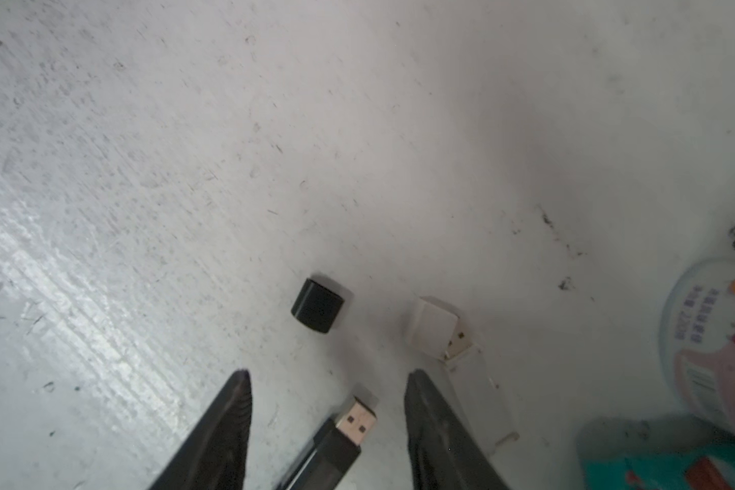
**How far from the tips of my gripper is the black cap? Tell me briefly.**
Approximately 4.0 cm.

